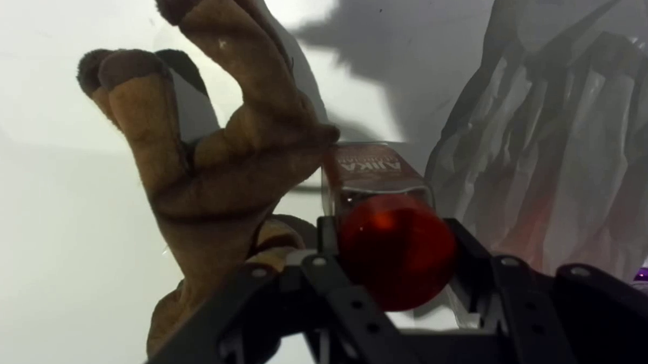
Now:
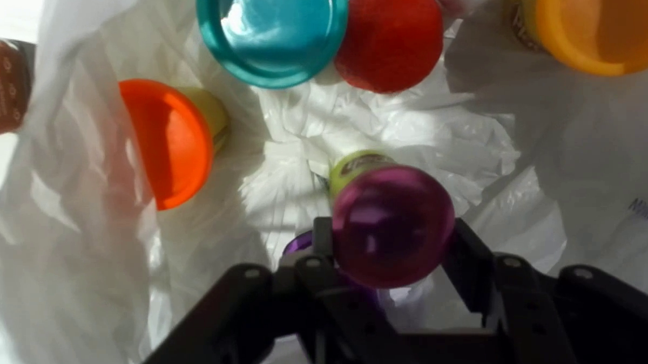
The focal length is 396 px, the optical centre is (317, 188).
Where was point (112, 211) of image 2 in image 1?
hidden
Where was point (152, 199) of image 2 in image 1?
hidden
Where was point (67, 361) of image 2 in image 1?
out of view
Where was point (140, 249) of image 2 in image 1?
hidden
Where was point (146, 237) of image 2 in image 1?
hidden
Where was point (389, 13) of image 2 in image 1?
out of view
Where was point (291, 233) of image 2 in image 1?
hidden
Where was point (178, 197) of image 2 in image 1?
hidden
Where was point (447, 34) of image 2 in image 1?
out of view
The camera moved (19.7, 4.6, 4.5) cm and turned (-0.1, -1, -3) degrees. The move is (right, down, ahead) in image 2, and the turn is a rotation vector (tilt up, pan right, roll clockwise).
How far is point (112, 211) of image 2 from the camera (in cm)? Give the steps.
Match in image 1: hidden, so can't triangulate
Estimated depth: about 13.3 cm
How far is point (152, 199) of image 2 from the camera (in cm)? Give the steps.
Match in image 1: hidden, so can't triangulate
Estimated depth: about 14.7 cm
